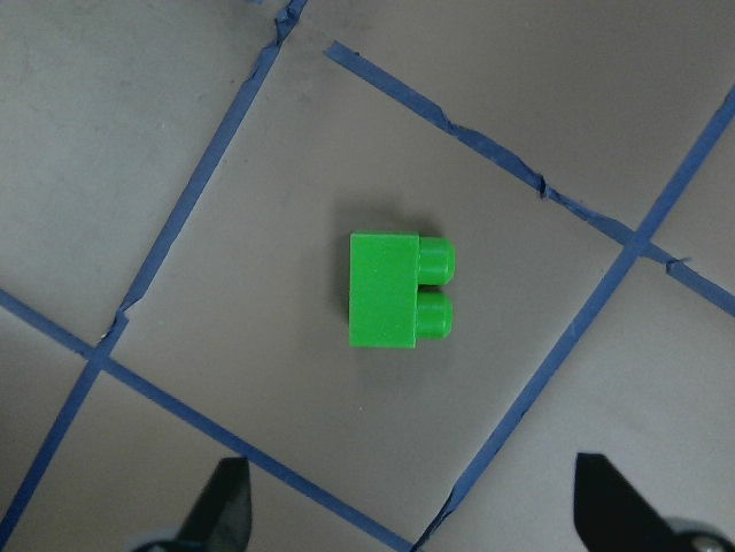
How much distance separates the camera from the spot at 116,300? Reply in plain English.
Relative to the camera, the spot at 116,300 sits at a depth of 338 mm.
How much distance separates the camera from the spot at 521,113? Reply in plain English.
Relative to the camera, the spot at 521,113 sits at a depth of 302 mm.
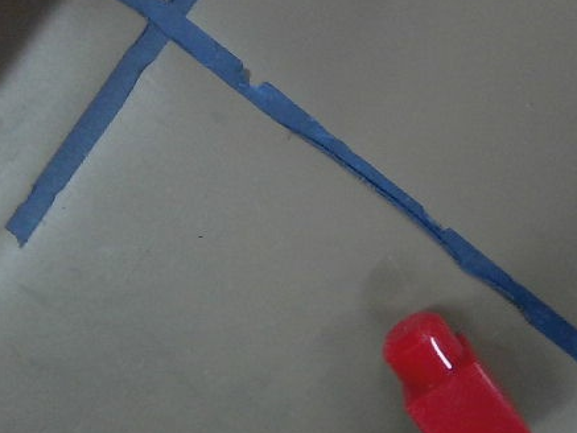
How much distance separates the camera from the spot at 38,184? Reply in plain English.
Relative to the camera, the spot at 38,184 sits at a depth of 246 mm.
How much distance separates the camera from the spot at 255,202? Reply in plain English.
Relative to the camera, the spot at 255,202 sits at a depth of 239 mm.
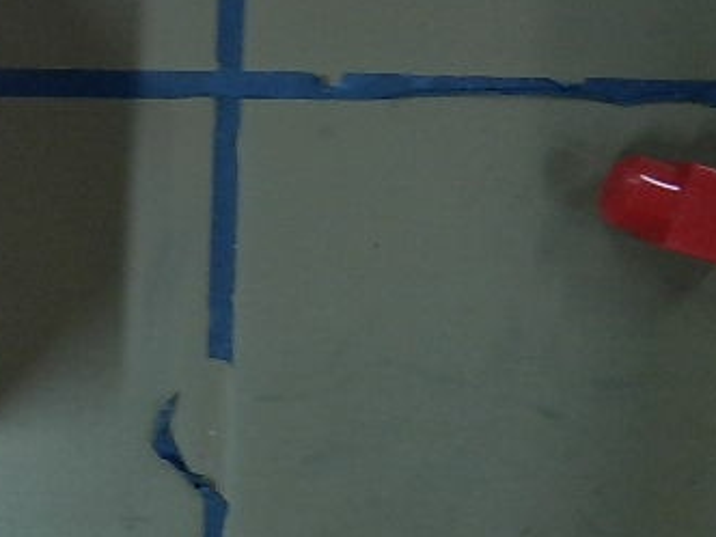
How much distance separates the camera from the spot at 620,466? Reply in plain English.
Relative to the camera, the spot at 620,466 sits at a depth of 409 mm.
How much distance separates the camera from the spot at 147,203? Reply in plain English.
Relative to the camera, the spot at 147,203 sits at a depth of 371 mm.
